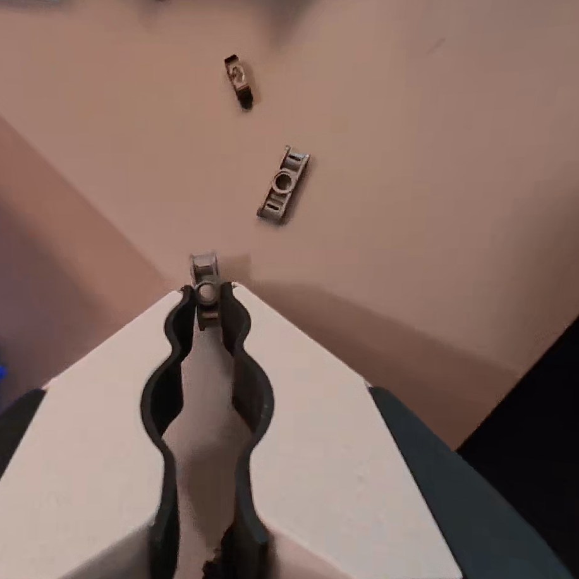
In this picture, how far from the camera is point column 248, row 561 in m?
0.070
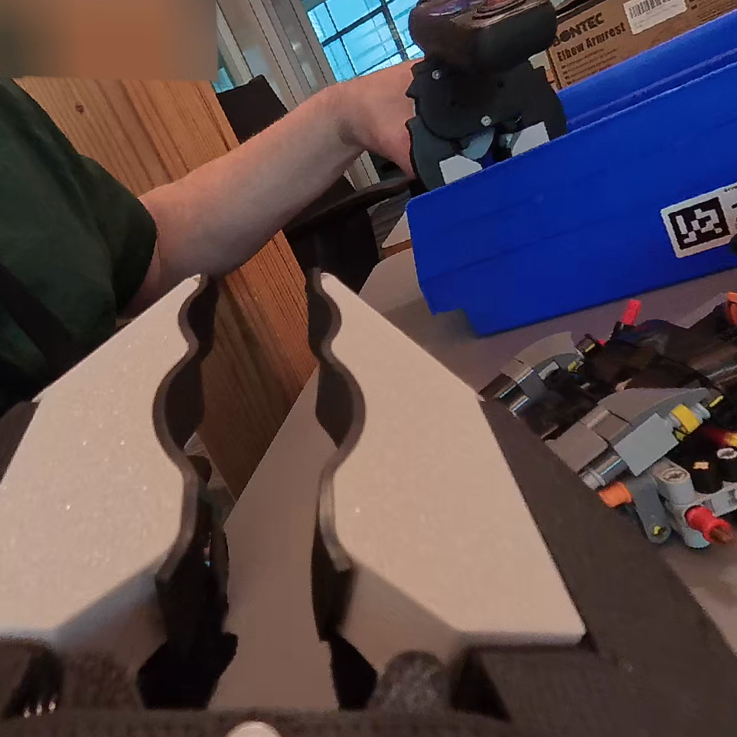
In this picture, how far from the camera is point column 122, row 238 in m?
0.415
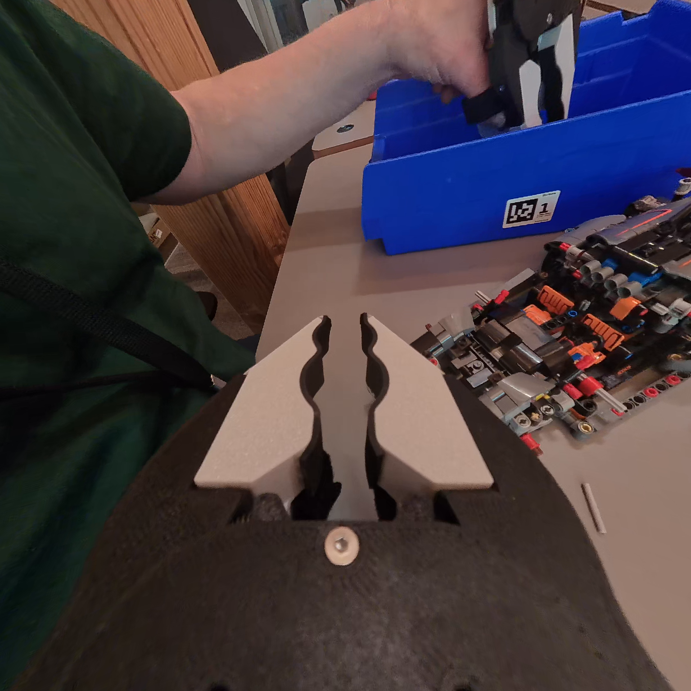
In this picture, how far from the camera is point column 677, row 574 in m?
0.137
